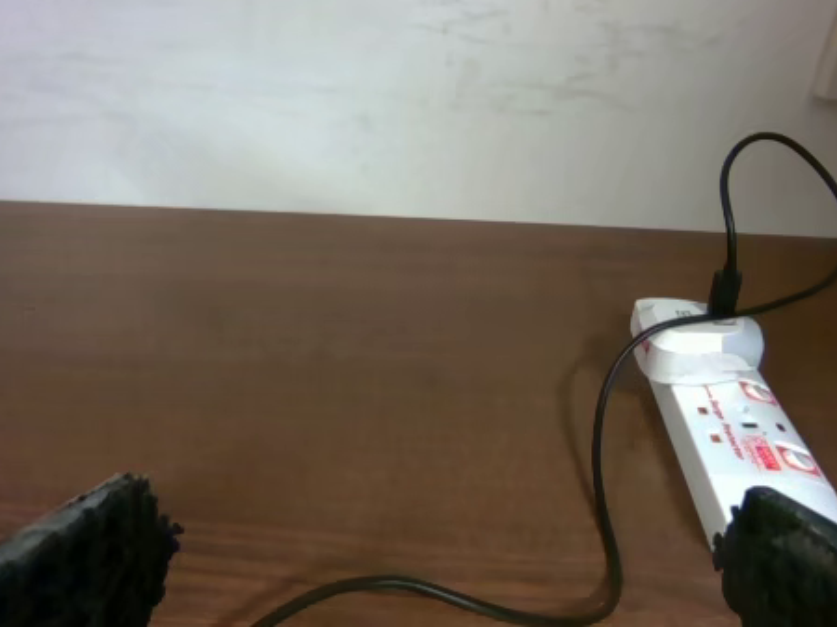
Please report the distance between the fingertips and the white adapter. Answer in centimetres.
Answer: 26.9
